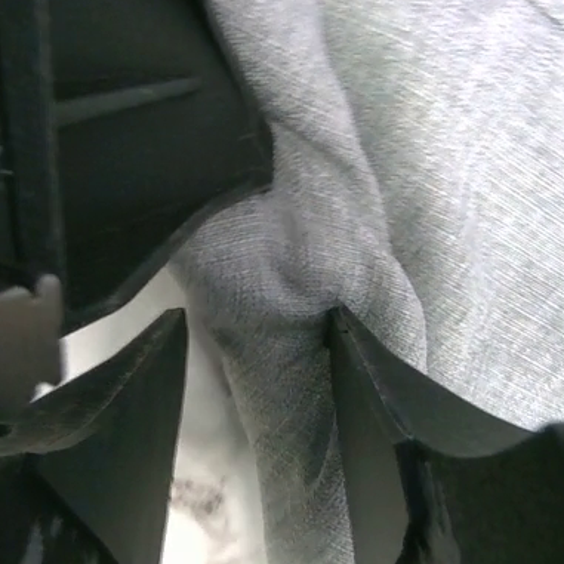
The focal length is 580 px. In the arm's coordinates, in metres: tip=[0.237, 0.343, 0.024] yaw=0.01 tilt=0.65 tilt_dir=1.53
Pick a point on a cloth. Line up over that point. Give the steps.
Cloth: at (512, 139)
Going straight down, the gripper lands at: (258, 324)
Error right in the picture ≈ 0.066 m
Error up in the picture ≈ 0.045 m
Picture right, in the arm's axes = (cos(yaw), sin(yaw)) = (cos(0.01), sin(0.01)) = (1.000, 0.010)
Picture up, in the arm's axes = (-sin(yaw), cos(yaw)) = (-0.010, 1.000)
Move = error right × picture right + error up × picture up = 0.066 × (1.000, 0.010) + 0.045 × (-0.010, 1.000) = (0.066, 0.046) m
Target = tip + move = (0.237, 0.343) + (0.066, 0.046) = (0.303, 0.389) m
Length of the move = √(0.066² + 0.046²) = 0.080 m
Lined up already (within 0.02 m)? 0.080 ≥ 0.02, so no
